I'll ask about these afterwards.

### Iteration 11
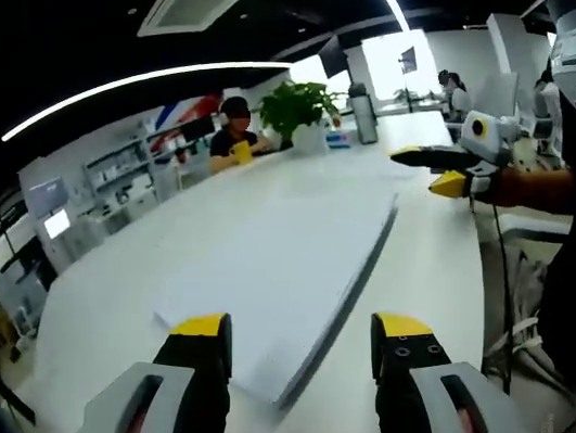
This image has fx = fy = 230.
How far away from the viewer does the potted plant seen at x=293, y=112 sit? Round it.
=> It's about 0.8 m away.

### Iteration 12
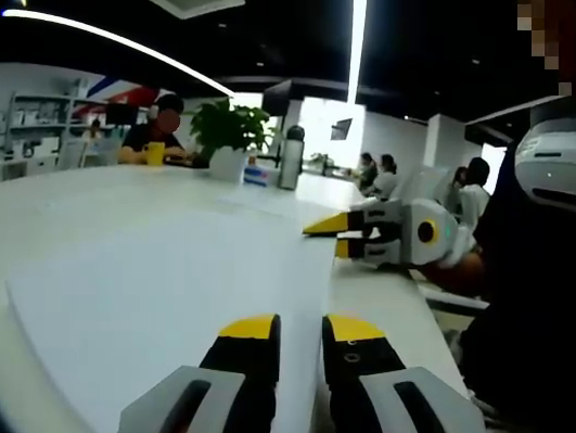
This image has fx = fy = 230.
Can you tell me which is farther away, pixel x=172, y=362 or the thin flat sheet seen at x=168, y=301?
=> The thin flat sheet seen at x=168, y=301 lies farther out.
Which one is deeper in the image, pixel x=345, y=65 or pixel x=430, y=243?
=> Pixel x=345, y=65, I'd say.
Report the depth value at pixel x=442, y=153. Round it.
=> I'd say 4.0 m.

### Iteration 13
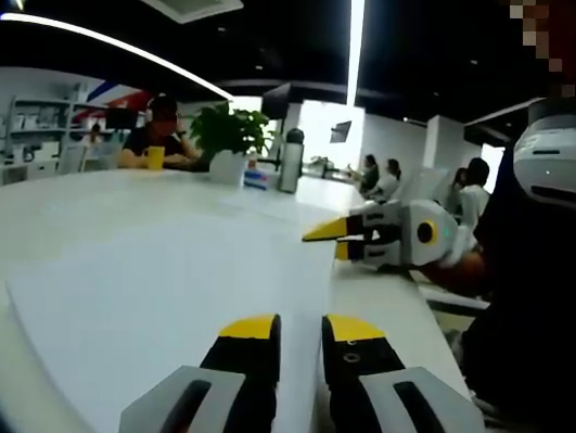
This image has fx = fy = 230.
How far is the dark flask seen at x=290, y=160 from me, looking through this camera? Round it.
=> That's 0.8 m.
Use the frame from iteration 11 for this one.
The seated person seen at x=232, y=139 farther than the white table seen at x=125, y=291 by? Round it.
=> I'd say 1.0 m.
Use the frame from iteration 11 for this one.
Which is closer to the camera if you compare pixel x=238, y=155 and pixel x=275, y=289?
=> Going with pixel x=275, y=289.
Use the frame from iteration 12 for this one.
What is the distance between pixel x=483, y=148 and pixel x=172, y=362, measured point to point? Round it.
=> roughly 6.0 m
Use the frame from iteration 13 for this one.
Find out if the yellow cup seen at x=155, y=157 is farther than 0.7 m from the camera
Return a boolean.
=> True
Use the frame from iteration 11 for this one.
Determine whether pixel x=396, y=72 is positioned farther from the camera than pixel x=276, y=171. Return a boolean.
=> True
